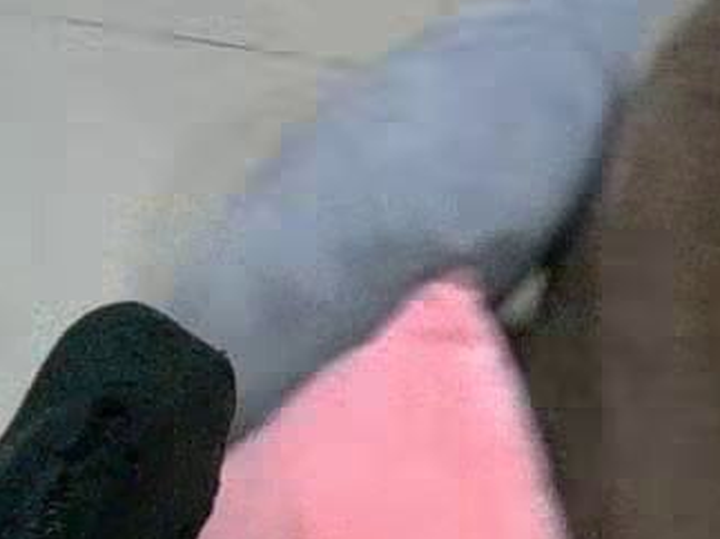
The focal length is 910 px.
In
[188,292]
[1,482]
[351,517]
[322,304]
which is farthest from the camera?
[188,292]

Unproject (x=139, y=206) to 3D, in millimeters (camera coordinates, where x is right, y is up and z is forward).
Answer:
(-195, 56, 837)

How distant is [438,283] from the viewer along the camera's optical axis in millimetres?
400

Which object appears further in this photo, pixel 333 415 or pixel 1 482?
pixel 333 415

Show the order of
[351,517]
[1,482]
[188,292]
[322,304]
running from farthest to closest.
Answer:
[188,292]
[322,304]
[351,517]
[1,482]

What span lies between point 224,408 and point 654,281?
0.30 metres

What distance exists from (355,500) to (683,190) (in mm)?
195

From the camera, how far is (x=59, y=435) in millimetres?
72

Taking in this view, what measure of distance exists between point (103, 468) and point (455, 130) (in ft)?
1.22

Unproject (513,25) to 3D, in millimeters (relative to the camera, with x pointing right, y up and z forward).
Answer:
(83, 131, 483)

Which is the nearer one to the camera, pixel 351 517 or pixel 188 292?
pixel 351 517

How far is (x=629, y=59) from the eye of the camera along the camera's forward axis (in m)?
0.49

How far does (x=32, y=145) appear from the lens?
0.86 meters

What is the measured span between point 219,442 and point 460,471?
26.2cm

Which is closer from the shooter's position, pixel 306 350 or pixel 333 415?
pixel 333 415

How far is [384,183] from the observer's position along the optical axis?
431 mm

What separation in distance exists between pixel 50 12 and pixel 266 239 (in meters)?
0.56

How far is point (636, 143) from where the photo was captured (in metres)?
0.43

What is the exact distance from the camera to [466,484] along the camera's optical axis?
1.127 ft

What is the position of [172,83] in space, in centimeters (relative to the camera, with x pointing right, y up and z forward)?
(-18.2, 18.3, 92.1)

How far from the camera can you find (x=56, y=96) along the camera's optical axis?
0.90m

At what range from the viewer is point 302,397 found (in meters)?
0.41

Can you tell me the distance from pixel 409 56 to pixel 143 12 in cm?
55.6
